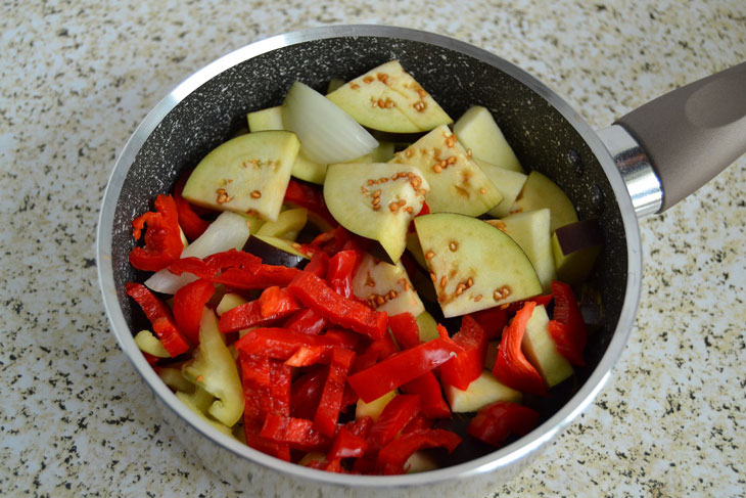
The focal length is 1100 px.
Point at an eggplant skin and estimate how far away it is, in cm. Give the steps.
Position in the image: (274, 252)
Edge pixels: (246, 241), (306, 264)
Apparent size = √((306 - 246)² + (264 - 241)²) = 64 px
Real size ≈ 2.6 cm
Distance from the camera = focal length · real size / apparent size = 1100 · 2.6 / 64 = 44.7 cm
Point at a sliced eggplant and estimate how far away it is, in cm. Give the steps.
Position in the image: (473, 264)
Edge pixels: (415, 227), (529, 297)
Apparent size = √((529 - 415)² + (297 - 227)²) = 134 px
Real size ≈ 5.4 cm
Distance from the camera = focal length · real size / apparent size = 1100 · 5.4 / 134 = 44.3 cm
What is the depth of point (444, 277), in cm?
44.3
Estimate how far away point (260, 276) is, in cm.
43.5
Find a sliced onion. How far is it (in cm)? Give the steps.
Position in the image: (204, 247)
Edge pixels: (152, 289), (244, 218)
Apparent size = √((244 - 152)² + (289 - 218)²) = 116 px
Real size ≈ 4.8 cm
Distance from the camera = focal length · real size / apparent size = 1100 · 4.8 / 116 = 45.5 cm
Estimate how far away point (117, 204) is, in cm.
43.0
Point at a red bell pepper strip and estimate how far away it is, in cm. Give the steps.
Position in the image: (235, 270)
Edge pixels: (169, 265), (294, 276)
Apparent size = √((294 - 169)² + (276 - 265)²) = 125 px
Real size ≈ 5.0 cm
Distance from the camera = focal length · real size / apparent size = 1100 · 5.0 / 125 = 44.0 cm
